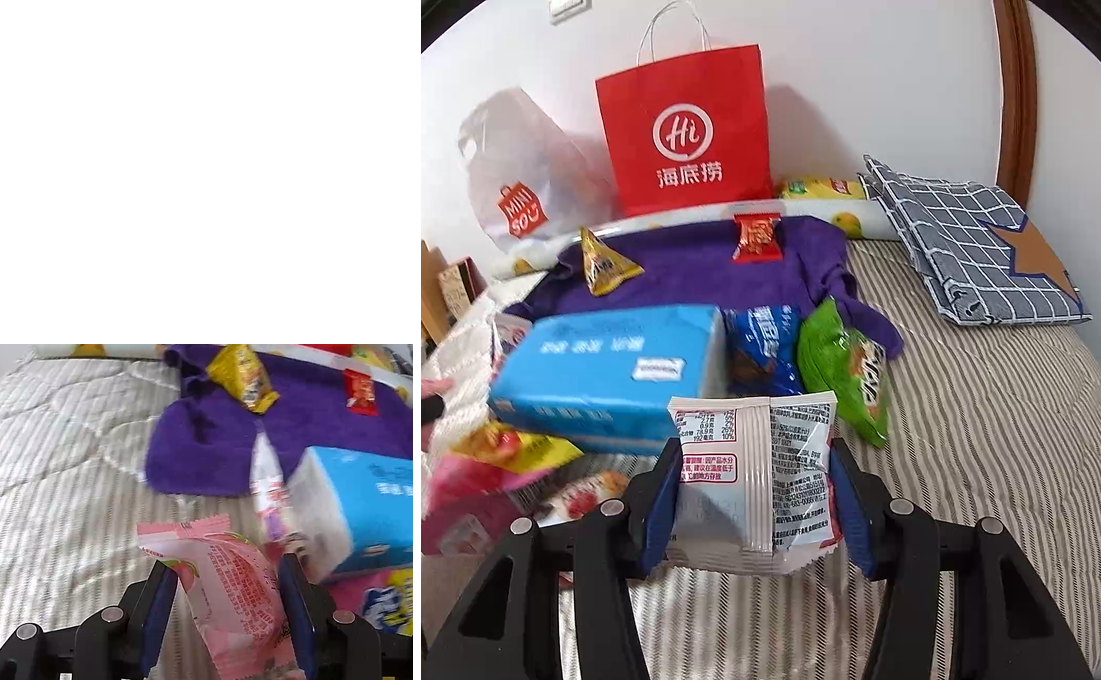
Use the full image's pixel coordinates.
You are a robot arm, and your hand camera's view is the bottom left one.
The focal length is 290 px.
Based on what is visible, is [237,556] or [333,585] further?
[333,585]

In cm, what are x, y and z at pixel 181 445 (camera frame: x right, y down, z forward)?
(-1.7, -4.6, 19.9)

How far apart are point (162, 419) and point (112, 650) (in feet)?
0.58

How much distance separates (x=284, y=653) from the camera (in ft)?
0.34

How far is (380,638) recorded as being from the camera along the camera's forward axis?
0.07 meters

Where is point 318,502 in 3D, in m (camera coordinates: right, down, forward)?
(0.072, -0.005, 0.180)

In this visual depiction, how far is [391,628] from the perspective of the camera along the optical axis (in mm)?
113

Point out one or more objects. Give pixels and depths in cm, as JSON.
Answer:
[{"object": "pink snack packet", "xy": [236, 589], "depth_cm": 9.7}, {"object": "striped bed cover", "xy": [31, 494], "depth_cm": 19.6}]

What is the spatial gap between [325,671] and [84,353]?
397 millimetres

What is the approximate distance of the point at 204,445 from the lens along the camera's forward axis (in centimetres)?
19.9

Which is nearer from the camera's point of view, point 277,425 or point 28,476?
point 28,476

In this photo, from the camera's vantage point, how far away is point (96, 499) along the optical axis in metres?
0.20

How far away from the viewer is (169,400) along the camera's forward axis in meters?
0.29

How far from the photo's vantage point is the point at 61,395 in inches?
10.86

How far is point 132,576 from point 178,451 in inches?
3.55

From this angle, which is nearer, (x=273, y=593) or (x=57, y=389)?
(x=273, y=593)

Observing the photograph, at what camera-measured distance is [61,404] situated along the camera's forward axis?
0.27 meters

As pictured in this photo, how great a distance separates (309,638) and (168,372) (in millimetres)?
340
